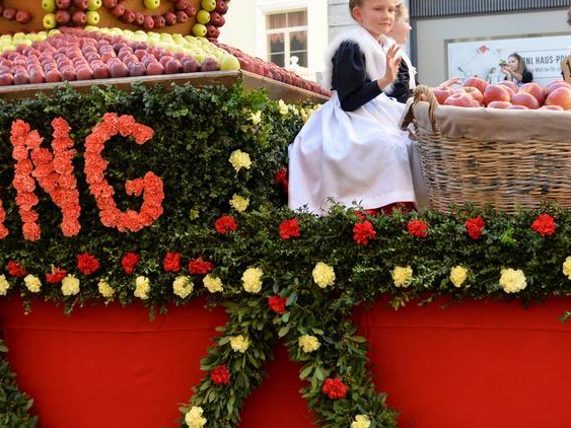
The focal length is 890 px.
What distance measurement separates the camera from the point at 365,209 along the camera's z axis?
3.44 meters

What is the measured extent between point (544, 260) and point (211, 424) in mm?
1255

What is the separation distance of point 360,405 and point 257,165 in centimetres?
101

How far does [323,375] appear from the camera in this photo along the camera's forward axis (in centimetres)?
302

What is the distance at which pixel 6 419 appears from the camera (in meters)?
3.42

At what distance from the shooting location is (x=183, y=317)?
330 centimetres

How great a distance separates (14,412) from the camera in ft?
11.3

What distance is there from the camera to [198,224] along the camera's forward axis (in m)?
3.28

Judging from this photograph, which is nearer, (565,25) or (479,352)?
(479,352)

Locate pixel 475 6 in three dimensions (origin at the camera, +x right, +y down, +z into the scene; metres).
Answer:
(2.41, -2.65, 11.37)

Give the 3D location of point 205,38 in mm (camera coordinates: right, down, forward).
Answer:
(-475, -1043, 5201)

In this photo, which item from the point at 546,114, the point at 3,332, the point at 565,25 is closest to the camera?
the point at 546,114

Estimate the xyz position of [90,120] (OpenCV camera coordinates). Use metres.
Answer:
(-0.73, -0.35, 3.28)

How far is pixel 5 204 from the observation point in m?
3.45

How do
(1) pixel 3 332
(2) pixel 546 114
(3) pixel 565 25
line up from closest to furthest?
(2) pixel 546 114, (1) pixel 3 332, (3) pixel 565 25

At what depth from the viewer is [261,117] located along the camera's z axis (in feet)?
11.3

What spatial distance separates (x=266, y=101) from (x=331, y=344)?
3.22 feet

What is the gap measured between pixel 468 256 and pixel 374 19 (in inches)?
53.9

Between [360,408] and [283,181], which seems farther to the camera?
[283,181]

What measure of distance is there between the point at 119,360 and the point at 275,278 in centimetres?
74

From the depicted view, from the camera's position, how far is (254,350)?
3.13 m

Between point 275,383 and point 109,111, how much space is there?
3.85 ft
